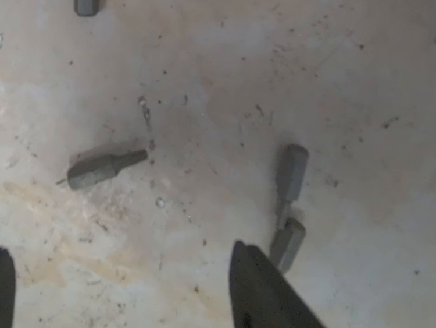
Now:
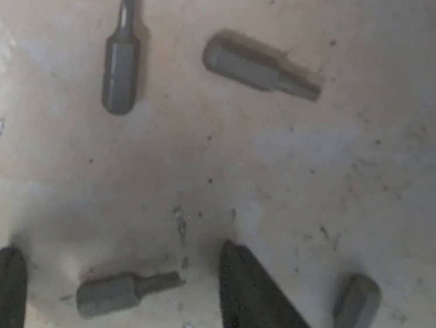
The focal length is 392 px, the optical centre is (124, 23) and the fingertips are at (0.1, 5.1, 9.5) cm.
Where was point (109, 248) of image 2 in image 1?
[91, 135]
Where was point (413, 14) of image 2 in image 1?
out of view
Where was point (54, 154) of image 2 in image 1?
[42, 59]
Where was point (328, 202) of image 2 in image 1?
[260, 84]
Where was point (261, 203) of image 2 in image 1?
[206, 88]
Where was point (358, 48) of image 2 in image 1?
out of view
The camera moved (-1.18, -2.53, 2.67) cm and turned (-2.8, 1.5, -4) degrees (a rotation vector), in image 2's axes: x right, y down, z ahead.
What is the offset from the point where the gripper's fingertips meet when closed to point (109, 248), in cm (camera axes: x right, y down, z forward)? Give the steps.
In image 1: (91, 135)
Lens distortion: small
Corrected for the turn = (91, 135) rotated by (2.8, -1.5, 4) degrees = (74, 112)
Shift in y = 112 - 248 = -136 px
Pixels from centre = 112 - 23 = 89 px
Depth = (focal length * move down - pixels from centre * move ahead) / shift = (392 * (-2.53) - 89 * 2.67) / (-136) = (-991.76 - 237.63) / (-136) = -1229.39 / (-136) = 9.0 cm
Right of the camera: about -0.3 cm
Down from the camera: about 4.8 cm
From the fingertips = (right, down, depth) - fingertips = (-0.3, 4.8, 9.0) - (0.1, 5.1, 9.5) = (-0.4, -0.3, -0.5) cm
Between the fingers? yes
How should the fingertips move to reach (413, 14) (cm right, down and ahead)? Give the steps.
In image 1: out of view, so can't triangulate
Depth: about 8.2 cm
Right of the camera = (x - centre x) * depth / focal length = (413 - 124) * 8.2 / 392 = 6.0 cm
Down from the camera = (y - centre y) * depth / focal length = (14 - 23) * 8.2 / 392 = -0.2 cm
From the fingertips = (right, down, depth) - fingertips = (6.0, -0.2, 8.2) - (0.1, 5.1, 9.5) = (5.9, -5.3, -1.3) cm
Between the fingers? no
